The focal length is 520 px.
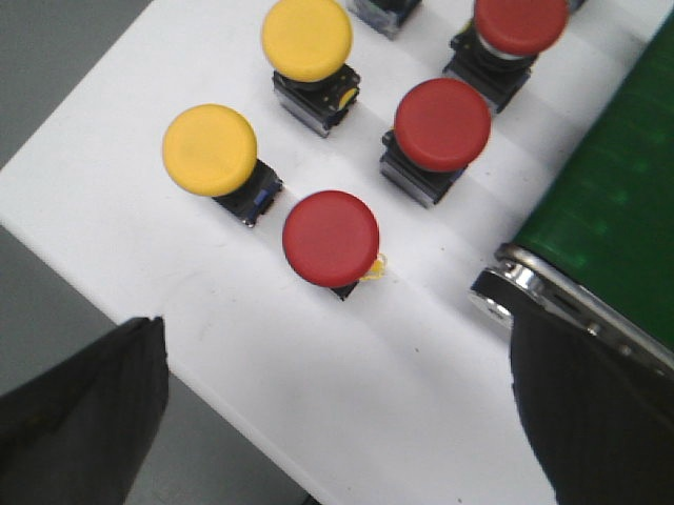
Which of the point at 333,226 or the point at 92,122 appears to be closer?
the point at 333,226

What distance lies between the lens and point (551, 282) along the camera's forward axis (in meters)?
0.20

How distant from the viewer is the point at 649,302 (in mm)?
196

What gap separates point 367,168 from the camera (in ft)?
0.92

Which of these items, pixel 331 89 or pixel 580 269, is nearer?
pixel 580 269

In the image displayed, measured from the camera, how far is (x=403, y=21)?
28.0 cm

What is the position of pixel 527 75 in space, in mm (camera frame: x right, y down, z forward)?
(92, -75, 253)

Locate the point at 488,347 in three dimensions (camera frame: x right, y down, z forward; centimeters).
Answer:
(7.6, 6.0, 26.2)

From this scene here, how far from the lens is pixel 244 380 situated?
262 mm

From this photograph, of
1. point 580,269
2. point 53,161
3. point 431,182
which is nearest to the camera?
point 580,269

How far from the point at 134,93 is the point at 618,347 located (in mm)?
269

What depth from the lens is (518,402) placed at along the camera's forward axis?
4.06 inches

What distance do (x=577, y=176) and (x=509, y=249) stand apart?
40mm

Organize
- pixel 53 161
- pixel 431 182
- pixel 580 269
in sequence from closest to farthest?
pixel 580 269 < pixel 431 182 < pixel 53 161

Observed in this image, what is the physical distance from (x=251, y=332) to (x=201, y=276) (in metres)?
0.04

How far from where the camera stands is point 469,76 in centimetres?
25.3

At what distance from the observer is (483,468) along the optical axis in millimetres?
252

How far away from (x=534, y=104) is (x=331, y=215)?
0.15 metres

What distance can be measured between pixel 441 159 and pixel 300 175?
0.10 m

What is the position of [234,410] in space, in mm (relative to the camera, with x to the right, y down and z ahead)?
(-52, 91, 259)

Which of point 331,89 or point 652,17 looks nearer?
point 331,89

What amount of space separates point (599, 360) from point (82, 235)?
0.27 m

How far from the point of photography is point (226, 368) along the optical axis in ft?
0.86
